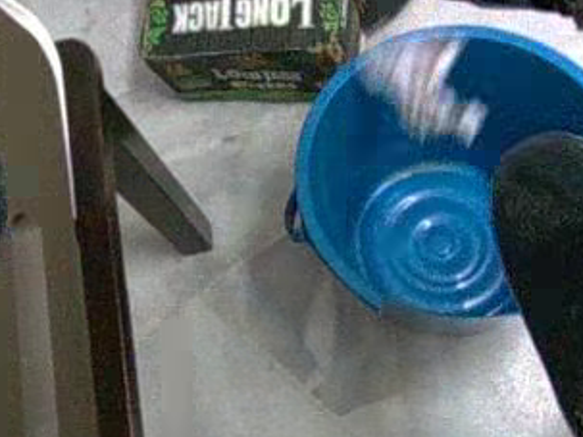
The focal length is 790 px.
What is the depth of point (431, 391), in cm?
79.3
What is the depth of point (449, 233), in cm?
84.1
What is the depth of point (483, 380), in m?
0.79
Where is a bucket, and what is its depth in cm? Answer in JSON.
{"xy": [391, 206], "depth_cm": 86.1}
